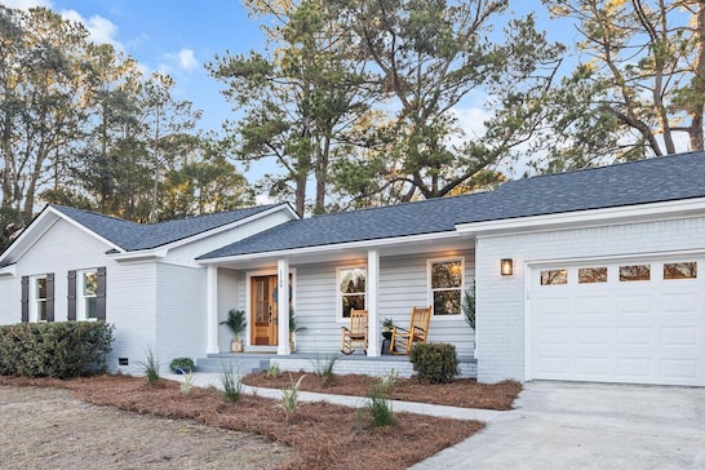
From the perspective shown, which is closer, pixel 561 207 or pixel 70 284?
pixel 561 207

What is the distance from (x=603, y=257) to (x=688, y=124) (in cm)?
1386

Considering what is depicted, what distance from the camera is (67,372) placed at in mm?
11090

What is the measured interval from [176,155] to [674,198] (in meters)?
26.1

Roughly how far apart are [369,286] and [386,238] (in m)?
1.06

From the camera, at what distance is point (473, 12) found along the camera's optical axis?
2069 cm

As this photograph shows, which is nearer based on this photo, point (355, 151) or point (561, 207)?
point (561, 207)

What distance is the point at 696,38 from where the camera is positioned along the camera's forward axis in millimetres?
16648

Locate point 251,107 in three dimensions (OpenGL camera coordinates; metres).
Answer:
(-4.07, 5.11, -21.65)

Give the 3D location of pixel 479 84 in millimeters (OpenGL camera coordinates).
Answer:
(4762, 5629, -20180)

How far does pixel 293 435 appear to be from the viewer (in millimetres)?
5186

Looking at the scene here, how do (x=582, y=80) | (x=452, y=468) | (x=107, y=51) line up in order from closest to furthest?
(x=452, y=468), (x=582, y=80), (x=107, y=51)

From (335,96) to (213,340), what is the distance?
1184cm

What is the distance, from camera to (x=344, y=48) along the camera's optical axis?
21694 mm

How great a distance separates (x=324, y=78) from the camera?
812 inches

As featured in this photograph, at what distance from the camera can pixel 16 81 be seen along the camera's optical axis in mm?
26524

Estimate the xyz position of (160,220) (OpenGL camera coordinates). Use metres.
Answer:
(-10.60, 0.82, -29.83)

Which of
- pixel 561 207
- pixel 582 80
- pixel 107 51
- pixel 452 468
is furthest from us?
pixel 107 51

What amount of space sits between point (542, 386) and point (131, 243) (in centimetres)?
932

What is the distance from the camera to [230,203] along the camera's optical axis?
2894 cm

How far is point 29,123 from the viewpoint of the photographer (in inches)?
1039

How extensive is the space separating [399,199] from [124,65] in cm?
1883

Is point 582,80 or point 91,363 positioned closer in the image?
point 91,363
